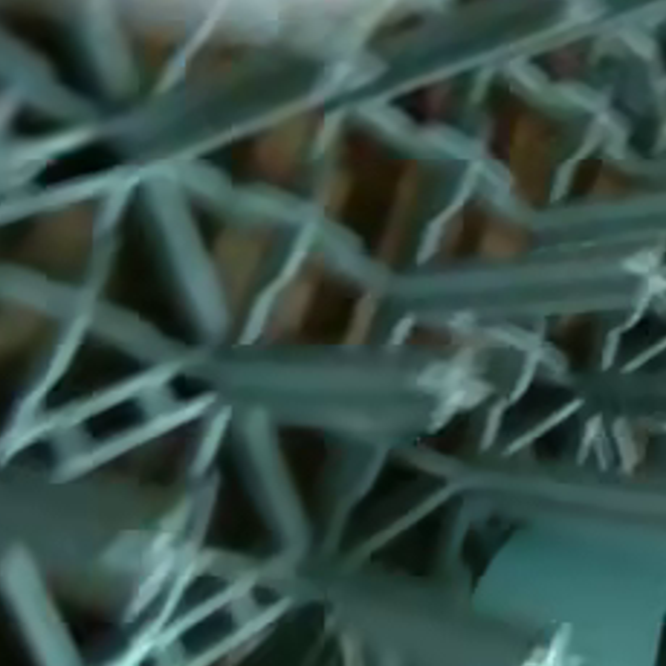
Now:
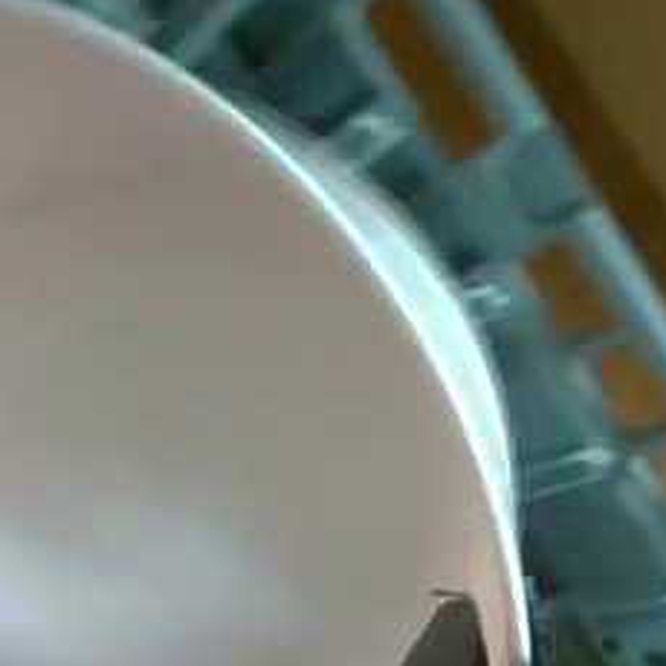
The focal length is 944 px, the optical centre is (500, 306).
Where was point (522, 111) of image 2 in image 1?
out of view
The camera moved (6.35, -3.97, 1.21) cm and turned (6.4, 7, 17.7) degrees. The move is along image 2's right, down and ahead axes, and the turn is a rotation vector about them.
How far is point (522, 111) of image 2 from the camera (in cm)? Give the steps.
Match in image 1: out of view, so can't triangulate
Depth ≈ 30.1 cm
